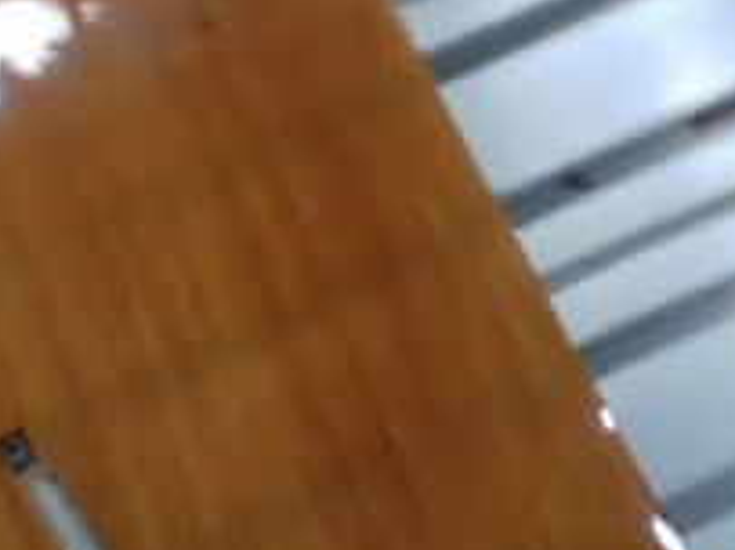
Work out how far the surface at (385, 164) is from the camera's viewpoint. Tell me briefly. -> Maybe 381 mm.
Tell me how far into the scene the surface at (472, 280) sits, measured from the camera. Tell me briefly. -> About 373 mm.
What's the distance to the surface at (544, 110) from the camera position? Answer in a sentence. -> The depth is 385 mm.
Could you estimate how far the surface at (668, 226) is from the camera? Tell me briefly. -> Maybe 377 mm.
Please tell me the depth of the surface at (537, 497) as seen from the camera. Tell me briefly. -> Roughly 361 mm from the viewpoint.
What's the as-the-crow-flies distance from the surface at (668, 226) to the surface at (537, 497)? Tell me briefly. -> Roughly 70 mm.
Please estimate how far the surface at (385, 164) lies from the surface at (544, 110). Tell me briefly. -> Best guess: 40 mm.
